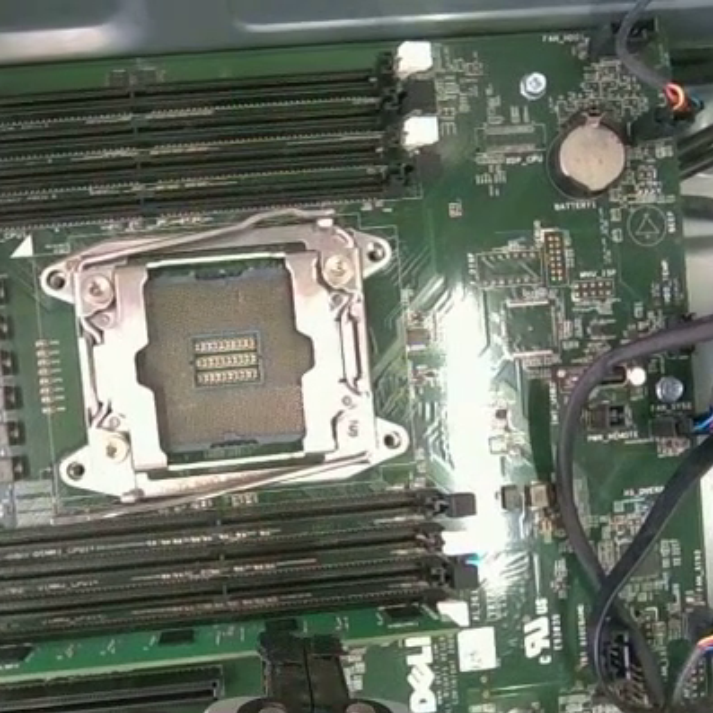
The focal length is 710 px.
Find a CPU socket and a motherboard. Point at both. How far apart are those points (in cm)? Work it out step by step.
CPU socket: pixel (225, 369), depth ≈ 20.8 cm
Motherboard: pixel (117, 369), depth ≈ 20.1 cm
Gap in the image plane ≈ 3.0 cm
Depth gap = 20.8 - 20.1 = 0.7 cm
Straight-line distance = sqrt(gap in the image plane^2 + depth gap^2) = sqrt(3.0^2 + 0.7^2) = 3.1 cm
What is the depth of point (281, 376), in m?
0.208
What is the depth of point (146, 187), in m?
0.206
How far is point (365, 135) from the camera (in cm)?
20.6
